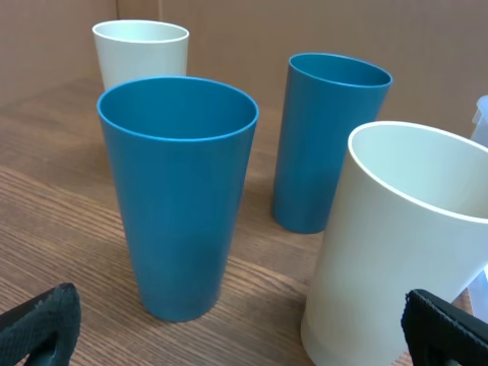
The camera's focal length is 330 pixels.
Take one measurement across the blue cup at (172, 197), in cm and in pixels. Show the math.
Real size ≈ 7.4 cm
Edges: (120, 209), (243, 182)
Apparent size = √((243 − 120)² + (209 − 182)²) = 126 px
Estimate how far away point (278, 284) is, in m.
0.298
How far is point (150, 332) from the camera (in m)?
0.248
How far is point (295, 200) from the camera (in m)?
0.333
